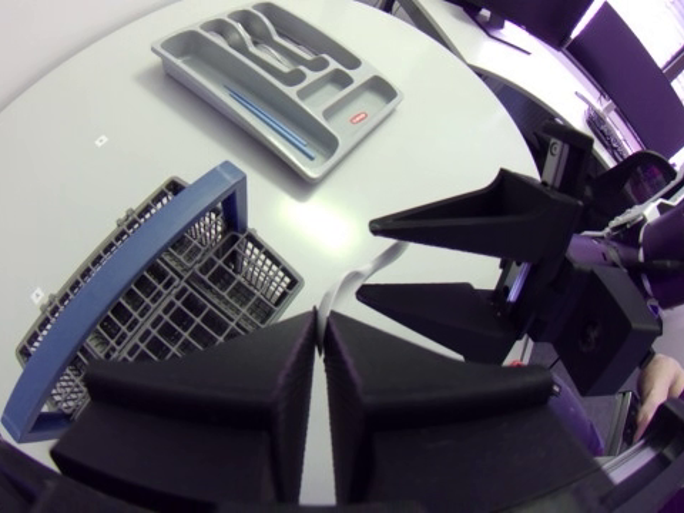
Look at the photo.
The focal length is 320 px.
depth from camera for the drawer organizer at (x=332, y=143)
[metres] Around 0.438 m
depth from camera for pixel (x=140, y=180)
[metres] Around 0.349 m
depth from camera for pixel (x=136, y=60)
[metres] Around 0.407 m
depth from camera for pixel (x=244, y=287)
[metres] Around 0.237 m
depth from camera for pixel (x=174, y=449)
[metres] Around 0.035 m
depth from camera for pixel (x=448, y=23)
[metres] Around 0.860 m
